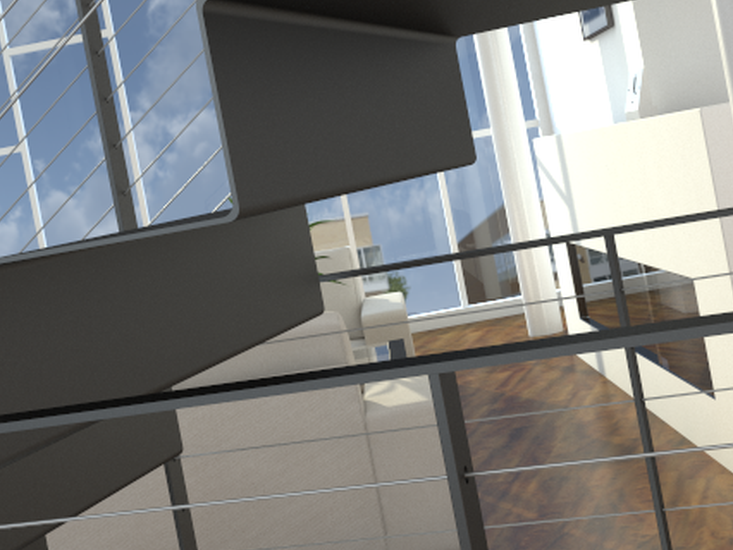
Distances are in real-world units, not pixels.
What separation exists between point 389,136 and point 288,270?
0.42 metres

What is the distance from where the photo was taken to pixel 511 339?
22.1 ft

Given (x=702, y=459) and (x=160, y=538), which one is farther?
(x=702, y=459)

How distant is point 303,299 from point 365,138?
0.54m

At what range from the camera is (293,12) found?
4.34 feet

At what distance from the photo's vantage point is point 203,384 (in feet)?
10.8

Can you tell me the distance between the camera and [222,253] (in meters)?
1.76

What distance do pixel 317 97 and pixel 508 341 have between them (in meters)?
5.40

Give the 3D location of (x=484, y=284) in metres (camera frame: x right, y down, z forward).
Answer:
(0.59, 0.04, 7.74)

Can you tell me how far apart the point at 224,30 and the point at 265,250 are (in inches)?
29.7

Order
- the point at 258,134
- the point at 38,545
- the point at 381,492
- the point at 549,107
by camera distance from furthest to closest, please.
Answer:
the point at 549,107 → the point at 381,492 → the point at 38,545 → the point at 258,134

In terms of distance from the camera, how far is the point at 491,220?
304 inches

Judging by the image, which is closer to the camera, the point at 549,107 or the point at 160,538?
the point at 160,538

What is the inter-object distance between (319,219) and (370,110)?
617cm

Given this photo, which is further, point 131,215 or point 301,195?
point 131,215

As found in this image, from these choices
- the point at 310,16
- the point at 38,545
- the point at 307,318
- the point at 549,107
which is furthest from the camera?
the point at 549,107

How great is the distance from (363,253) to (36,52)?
6.41 feet

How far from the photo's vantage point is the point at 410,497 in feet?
10.6

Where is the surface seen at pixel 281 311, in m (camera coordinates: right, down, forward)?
(-0.11, 0.05, 1.92)

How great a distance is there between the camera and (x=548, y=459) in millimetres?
4128

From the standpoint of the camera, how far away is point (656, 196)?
12.7 feet

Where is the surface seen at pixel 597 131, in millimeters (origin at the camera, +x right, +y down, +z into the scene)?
(672, -422, 4521)

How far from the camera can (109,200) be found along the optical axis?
7681mm
